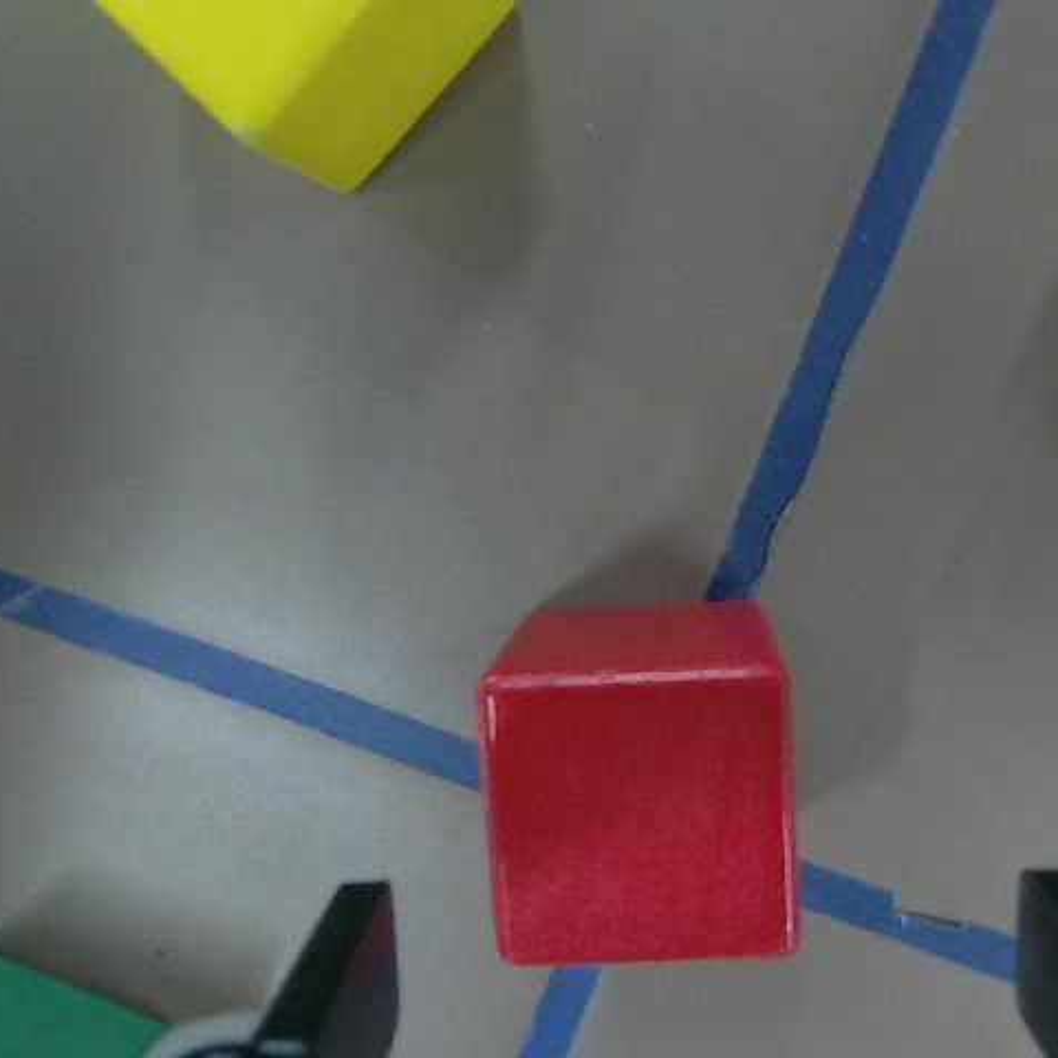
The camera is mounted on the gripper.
Work out how far the red block is from the camera's viewpoint. Answer in m. Format: JSON
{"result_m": 0.158}
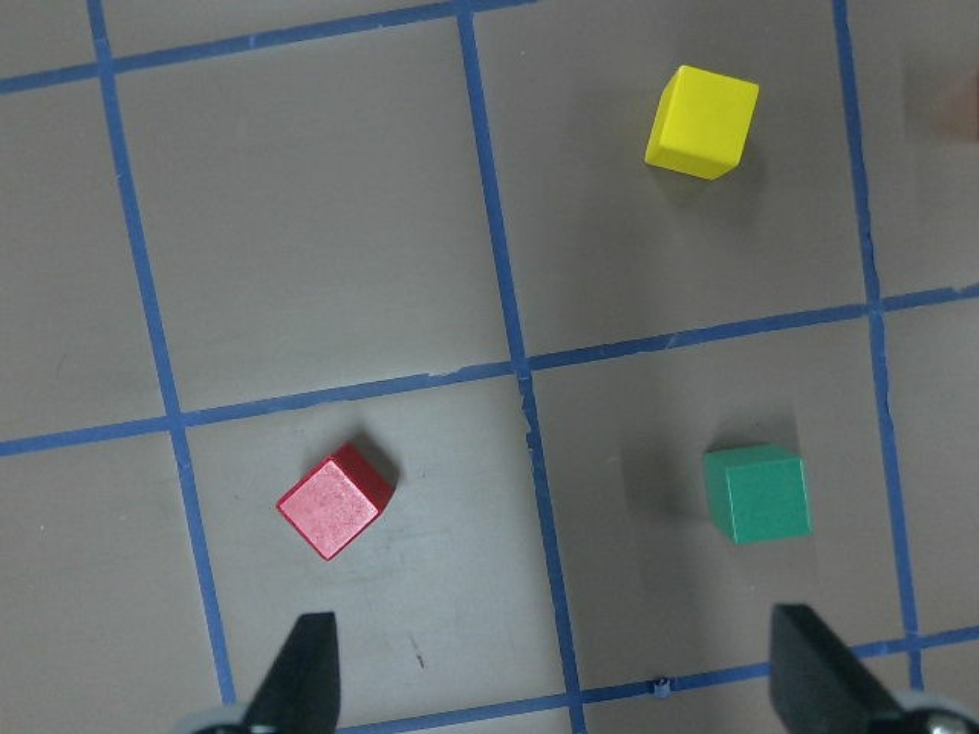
Work out how far the red block is from the camera's viewpoint. Answer in m. Format: JSON
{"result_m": 0.440}
